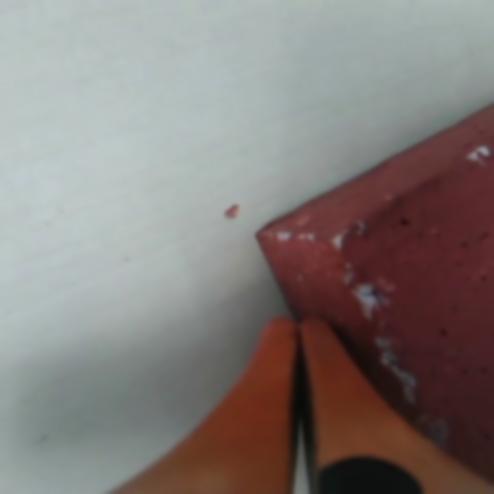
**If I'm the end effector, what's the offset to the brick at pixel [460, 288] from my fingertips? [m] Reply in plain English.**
0.033 meters to the right, 0.023 meters up and 0.007 meters back, relative to the hand.

